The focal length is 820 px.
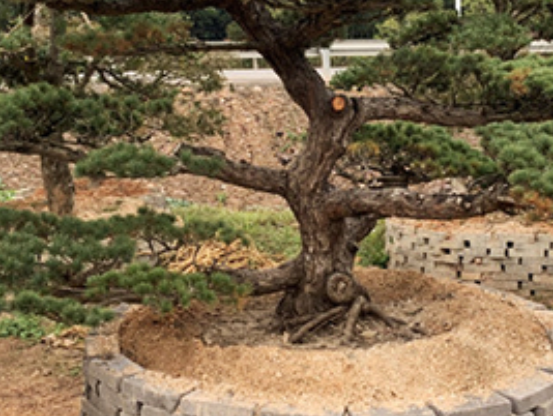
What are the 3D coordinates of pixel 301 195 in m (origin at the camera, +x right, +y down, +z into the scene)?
(0.16, -0.08, 5.21)

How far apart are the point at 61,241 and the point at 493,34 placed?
4.15 m

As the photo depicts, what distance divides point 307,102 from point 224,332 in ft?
5.16

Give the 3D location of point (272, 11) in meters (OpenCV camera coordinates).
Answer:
(-0.03, -1.31, 5.37)

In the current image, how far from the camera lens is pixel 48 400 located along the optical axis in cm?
639

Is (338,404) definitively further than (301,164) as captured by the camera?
No

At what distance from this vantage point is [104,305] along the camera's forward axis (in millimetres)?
4940

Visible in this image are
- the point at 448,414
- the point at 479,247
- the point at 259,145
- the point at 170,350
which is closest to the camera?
the point at 448,414

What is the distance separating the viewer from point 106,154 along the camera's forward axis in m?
4.45

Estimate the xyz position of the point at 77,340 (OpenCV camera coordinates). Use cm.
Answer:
(-180, 119, 776)

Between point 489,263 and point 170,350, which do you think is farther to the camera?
point 489,263

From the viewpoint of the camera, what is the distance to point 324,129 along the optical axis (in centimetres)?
506

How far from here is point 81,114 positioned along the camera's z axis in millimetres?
4887

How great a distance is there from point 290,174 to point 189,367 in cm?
133

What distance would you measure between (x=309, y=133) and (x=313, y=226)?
596 millimetres

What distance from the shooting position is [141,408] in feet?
13.8

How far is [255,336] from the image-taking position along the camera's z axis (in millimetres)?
5337

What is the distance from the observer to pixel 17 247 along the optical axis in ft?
14.8

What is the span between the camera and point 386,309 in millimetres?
5728

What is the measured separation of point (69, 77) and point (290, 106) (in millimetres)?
7331

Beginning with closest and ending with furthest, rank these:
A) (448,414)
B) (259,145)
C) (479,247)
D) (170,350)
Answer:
(448,414) < (170,350) < (479,247) < (259,145)

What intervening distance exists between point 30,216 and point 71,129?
0.56 meters

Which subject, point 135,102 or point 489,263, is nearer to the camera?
point 135,102
